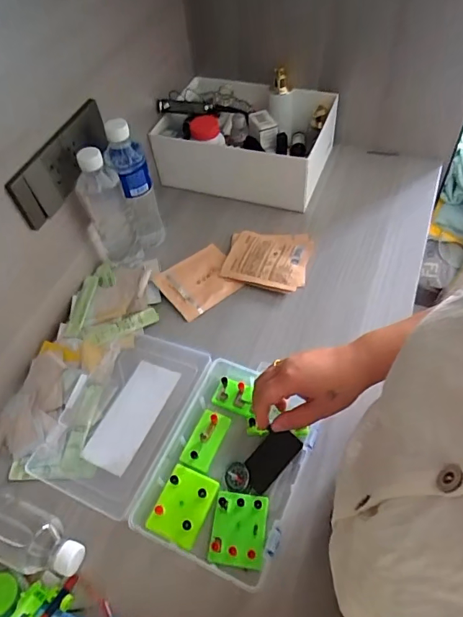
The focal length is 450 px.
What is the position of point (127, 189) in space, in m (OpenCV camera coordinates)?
(-0.157, -0.181, 0.681)

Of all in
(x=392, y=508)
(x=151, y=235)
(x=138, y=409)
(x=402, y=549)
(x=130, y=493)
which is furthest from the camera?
(x=151, y=235)

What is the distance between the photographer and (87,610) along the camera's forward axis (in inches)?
18.91

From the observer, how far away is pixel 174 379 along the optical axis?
0.610m

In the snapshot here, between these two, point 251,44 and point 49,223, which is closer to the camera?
point 49,223

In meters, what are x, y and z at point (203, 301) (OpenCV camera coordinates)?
(-0.044, -0.010, 0.708)

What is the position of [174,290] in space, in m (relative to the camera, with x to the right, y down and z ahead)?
(-0.091, -0.029, 0.721)

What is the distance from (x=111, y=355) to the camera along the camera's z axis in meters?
0.646

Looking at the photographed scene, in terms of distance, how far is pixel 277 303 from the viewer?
69.7 centimetres

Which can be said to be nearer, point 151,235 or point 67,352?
point 67,352

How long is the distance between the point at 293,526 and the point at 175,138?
2.040 ft

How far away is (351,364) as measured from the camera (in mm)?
452

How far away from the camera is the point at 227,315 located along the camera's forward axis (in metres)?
0.694

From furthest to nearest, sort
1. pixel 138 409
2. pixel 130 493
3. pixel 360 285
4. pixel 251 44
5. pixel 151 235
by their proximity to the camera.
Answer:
pixel 251 44 > pixel 151 235 > pixel 360 285 > pixel 138 409 > pixel 130 493

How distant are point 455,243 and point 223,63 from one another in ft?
2.288

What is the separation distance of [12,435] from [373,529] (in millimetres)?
491

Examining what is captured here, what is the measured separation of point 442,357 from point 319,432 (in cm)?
27.6

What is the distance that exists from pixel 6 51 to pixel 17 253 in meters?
0.237

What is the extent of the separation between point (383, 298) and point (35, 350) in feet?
1.773

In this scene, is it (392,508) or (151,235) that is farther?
(151,235)

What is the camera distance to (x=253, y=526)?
0.502 metres

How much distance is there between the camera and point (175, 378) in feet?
2.004

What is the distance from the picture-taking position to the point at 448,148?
876 millimetres
